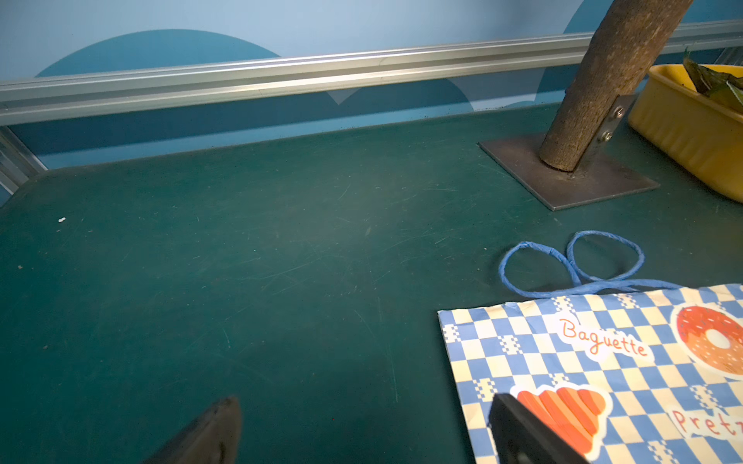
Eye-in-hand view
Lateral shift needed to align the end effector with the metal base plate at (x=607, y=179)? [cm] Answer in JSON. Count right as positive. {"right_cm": 25.6}
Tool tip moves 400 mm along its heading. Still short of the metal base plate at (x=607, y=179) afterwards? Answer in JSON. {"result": false}
